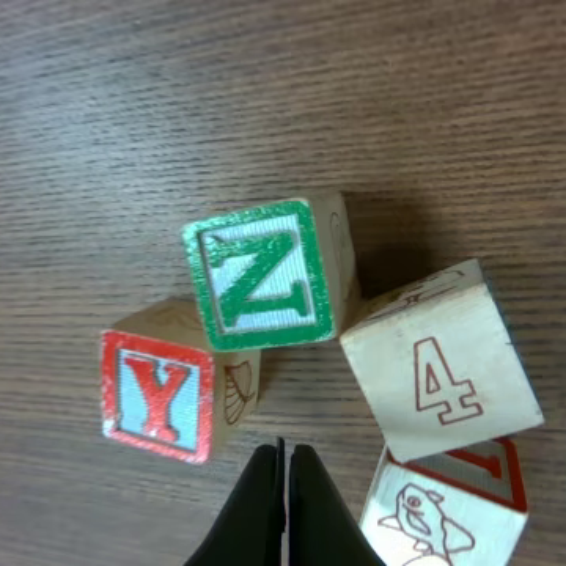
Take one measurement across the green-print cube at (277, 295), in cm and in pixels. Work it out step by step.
True span ~ 2.9 cm
Edge pixels: (261, 206), (287, 345)
Apparent span = sqrt((287 - 261)**2 + (345 - 206)**2) = 141 px
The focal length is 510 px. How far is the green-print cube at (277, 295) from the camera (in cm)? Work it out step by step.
Distance = focal length * true span / apparent span = 510 * 2.9 / 141 = 10.5 cm
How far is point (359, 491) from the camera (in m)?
0.14
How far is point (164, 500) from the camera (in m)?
0.17
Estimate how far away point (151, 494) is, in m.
0.17
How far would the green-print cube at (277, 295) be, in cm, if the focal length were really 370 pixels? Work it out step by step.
Distance = focal length * true span / apparent span = 370 * 2.9 / 141 = 7.6 cm
